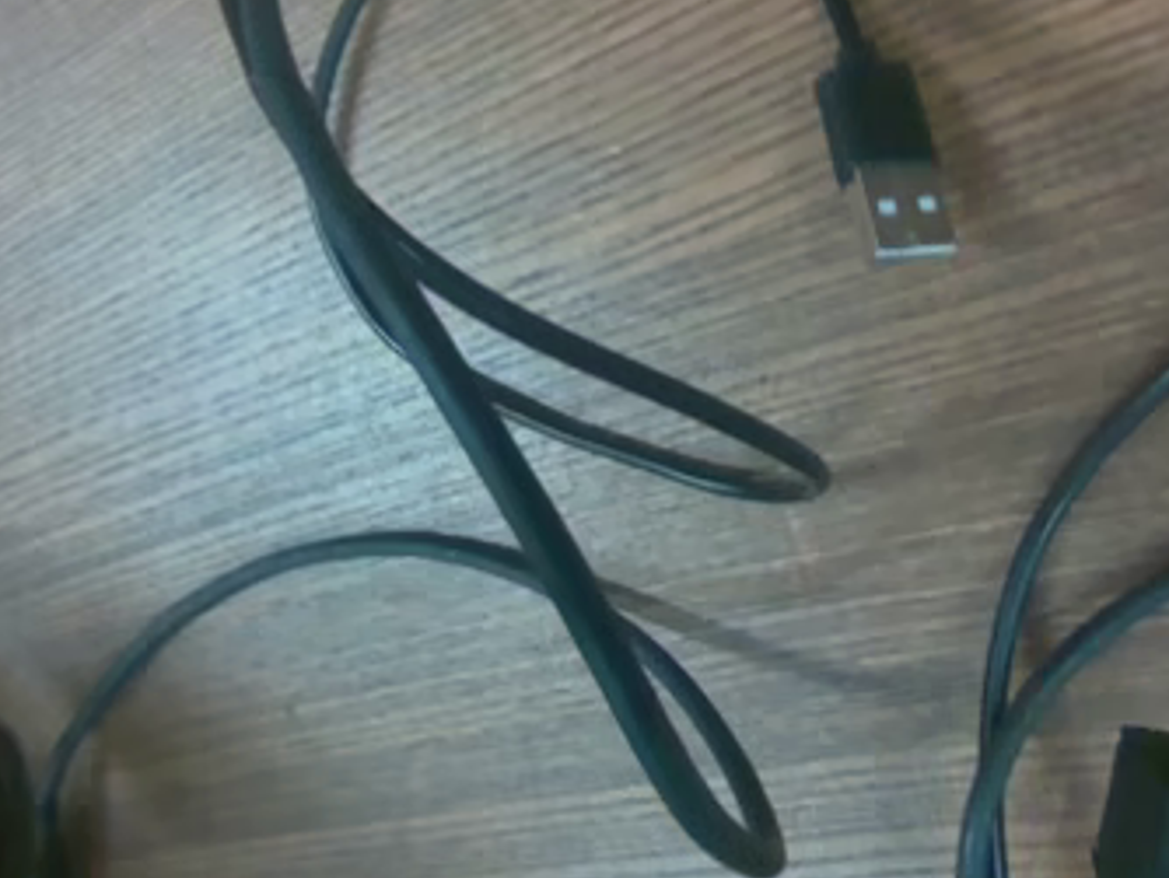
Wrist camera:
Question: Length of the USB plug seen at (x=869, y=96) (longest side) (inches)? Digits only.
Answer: 1.2

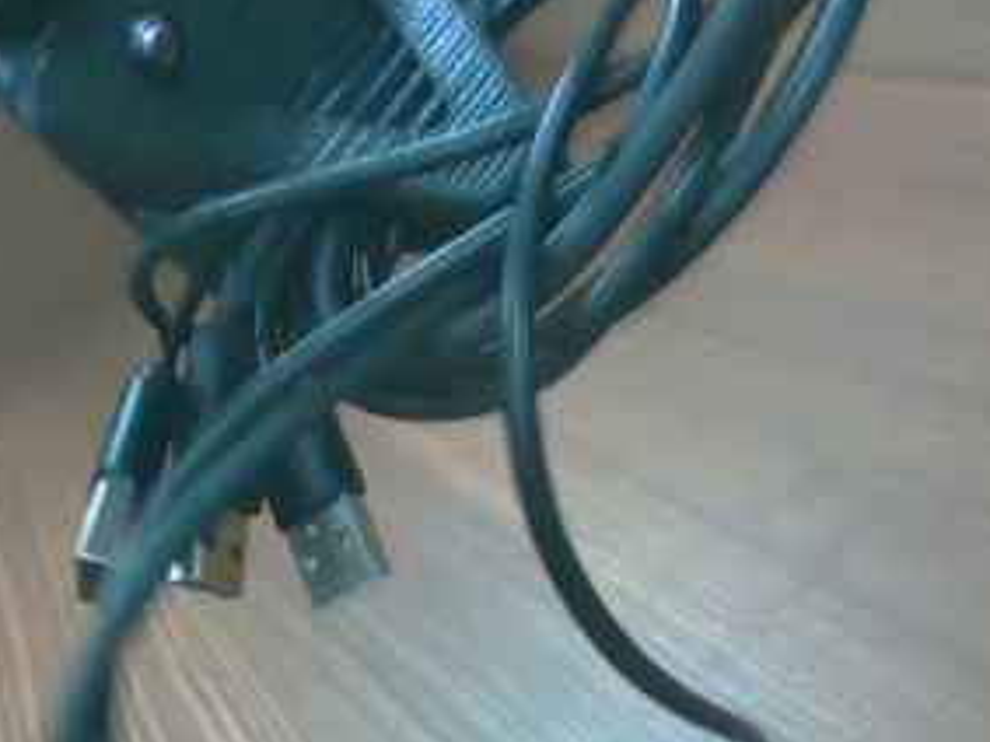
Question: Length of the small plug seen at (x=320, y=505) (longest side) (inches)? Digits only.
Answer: 0.8

